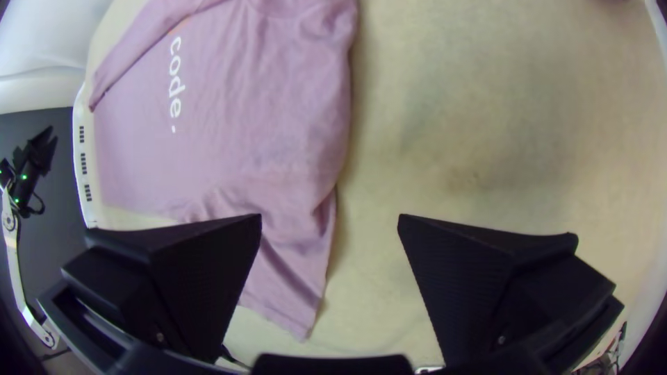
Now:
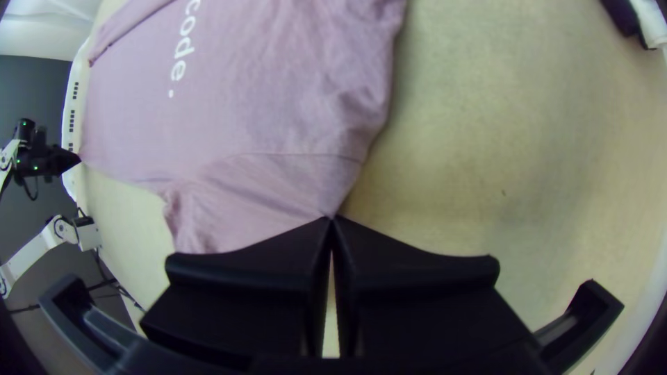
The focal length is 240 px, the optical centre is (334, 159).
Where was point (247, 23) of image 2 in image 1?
[225, 57]
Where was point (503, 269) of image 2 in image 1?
hidden
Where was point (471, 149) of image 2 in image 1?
[437, 141]
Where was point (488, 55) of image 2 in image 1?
[443, 48]
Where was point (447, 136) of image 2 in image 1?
[412, 133]
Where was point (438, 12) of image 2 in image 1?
[390, 16]
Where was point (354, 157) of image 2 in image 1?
[334, 164]
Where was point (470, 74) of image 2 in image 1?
[427, 71]
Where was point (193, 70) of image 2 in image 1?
[188, 106]
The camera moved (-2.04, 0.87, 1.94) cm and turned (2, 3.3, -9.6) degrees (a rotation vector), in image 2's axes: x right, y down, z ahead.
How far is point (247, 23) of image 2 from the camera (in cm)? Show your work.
Match in image 1: (225, 57)
Lens distortion: too large to triangulate
Depth ≈ 15.0 cm
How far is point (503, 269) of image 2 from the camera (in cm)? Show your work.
Match in image 1: hidden, so can't triangulate
Depth ≈ 10.6 cm
